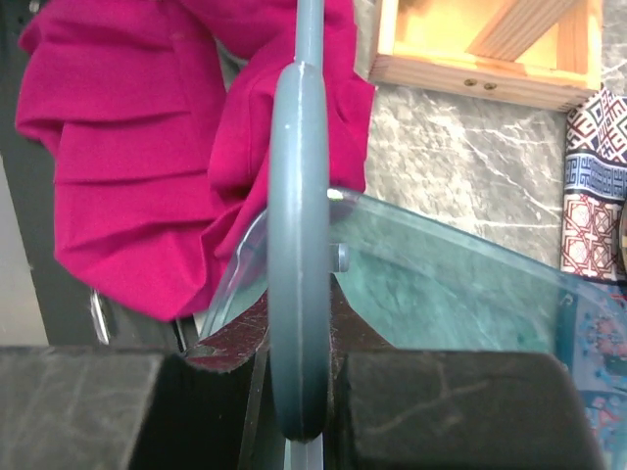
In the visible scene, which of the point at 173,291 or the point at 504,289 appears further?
the point at 504,289

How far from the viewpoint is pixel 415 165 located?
423mm

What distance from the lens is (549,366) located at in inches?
1.33

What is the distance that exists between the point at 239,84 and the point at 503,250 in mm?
264

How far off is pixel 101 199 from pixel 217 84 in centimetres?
15.6

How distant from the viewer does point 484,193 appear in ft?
1.396

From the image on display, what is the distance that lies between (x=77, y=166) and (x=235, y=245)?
0.173m

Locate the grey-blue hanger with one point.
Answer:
(299, 196)

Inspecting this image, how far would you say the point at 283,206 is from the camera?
61 millimetres

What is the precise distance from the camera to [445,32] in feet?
1.454

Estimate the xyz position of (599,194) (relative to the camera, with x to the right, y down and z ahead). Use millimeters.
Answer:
(311, -43, 426)

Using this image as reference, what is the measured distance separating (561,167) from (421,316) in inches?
9.39

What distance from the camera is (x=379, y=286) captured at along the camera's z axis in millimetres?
402

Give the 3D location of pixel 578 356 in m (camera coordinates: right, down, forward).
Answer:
(0.269, 0.129, 0.397)

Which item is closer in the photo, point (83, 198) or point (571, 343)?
point (83, 198)

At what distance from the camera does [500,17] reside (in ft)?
1.112

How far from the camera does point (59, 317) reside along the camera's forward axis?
0.370m
